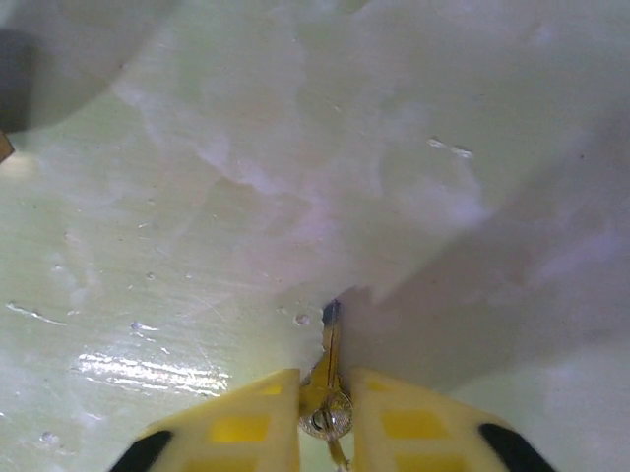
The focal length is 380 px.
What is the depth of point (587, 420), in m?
0.09
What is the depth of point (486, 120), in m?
0.09
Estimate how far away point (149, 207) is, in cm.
9.6
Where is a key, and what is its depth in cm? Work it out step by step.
Location: (325, 403)
Edge pixels: (326, 307), (326, 440)
Apparent size = 440 − 307 = 133 px
Real size ≈ 3.2 cm
Depth = focal length × real size ÷ apparent size = 380 × 3.2 ÷ 133 = 9.1 cm
